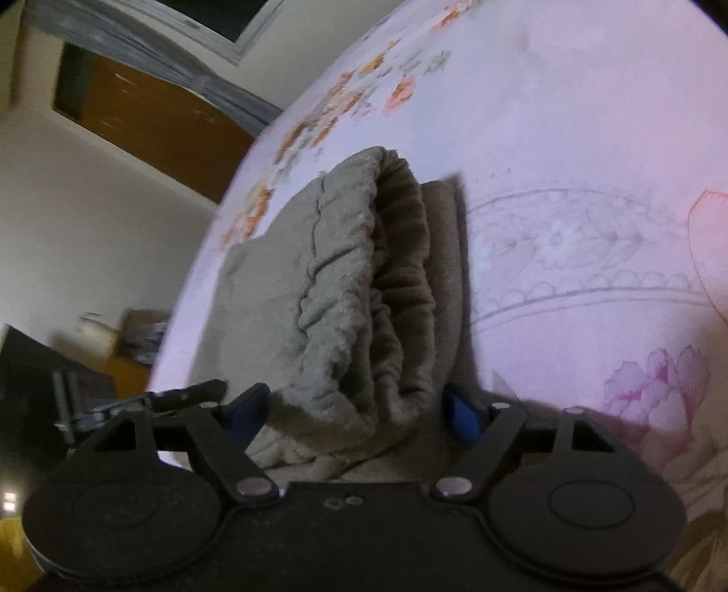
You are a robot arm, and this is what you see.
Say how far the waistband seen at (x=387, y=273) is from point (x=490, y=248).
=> It comes to 5.7 cm.
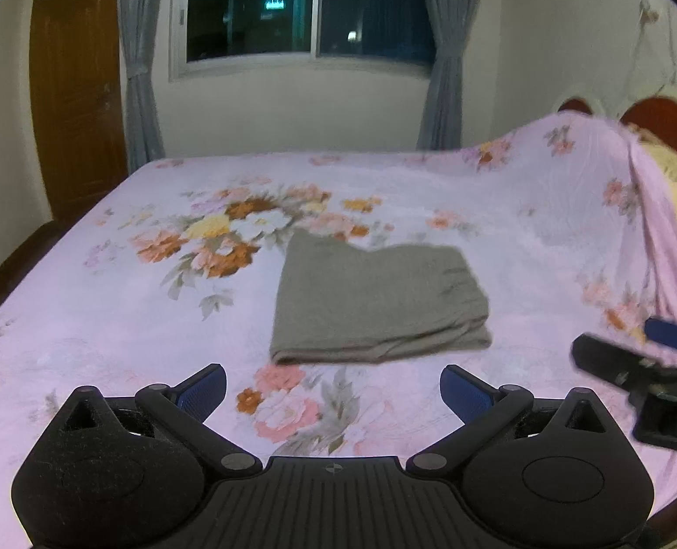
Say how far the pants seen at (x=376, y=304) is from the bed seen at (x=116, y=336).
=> It comes to 38.3 cm.
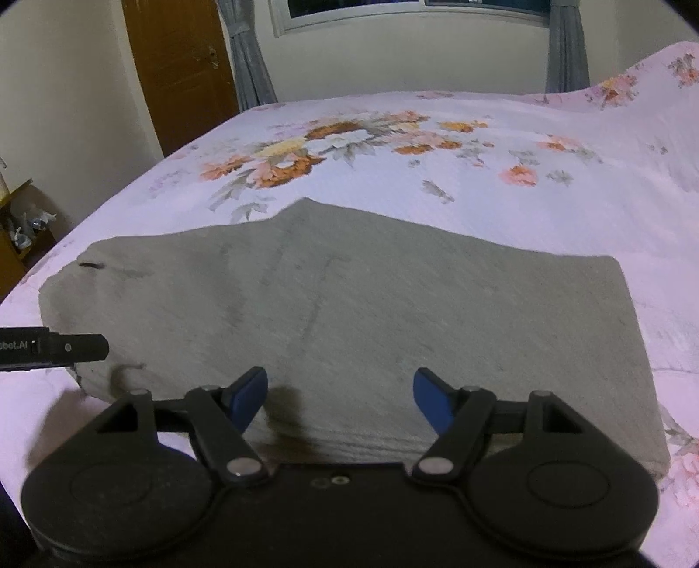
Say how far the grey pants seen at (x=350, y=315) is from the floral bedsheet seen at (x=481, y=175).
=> It comes to 29.2 cm.
